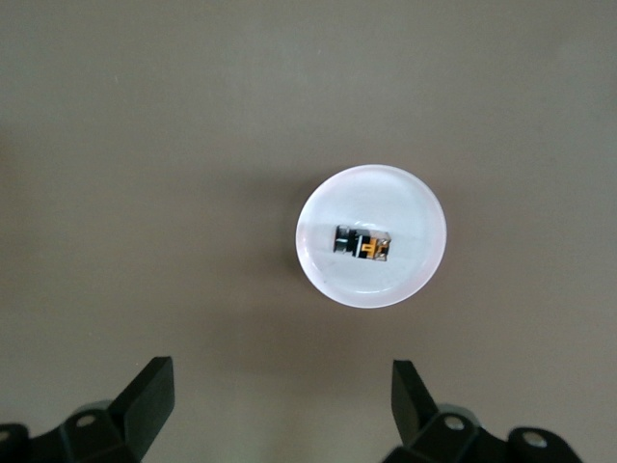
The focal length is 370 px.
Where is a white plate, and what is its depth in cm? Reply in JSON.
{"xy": [382, 198], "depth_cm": 46.2}
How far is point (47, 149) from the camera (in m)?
0.459
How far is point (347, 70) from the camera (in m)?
0.428
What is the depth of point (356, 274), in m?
0.491
